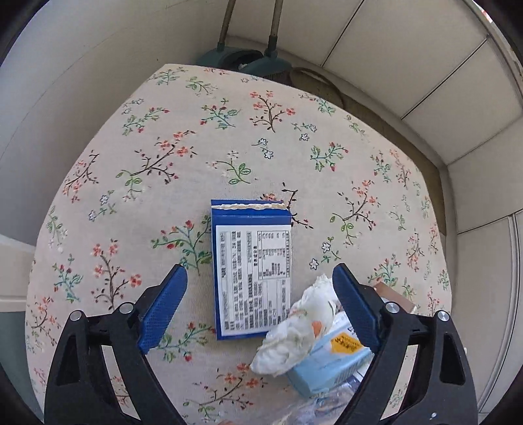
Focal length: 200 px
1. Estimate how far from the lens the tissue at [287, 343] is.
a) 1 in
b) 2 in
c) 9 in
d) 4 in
d
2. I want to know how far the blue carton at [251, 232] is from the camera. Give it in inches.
5 in.
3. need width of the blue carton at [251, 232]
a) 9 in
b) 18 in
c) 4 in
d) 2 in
d
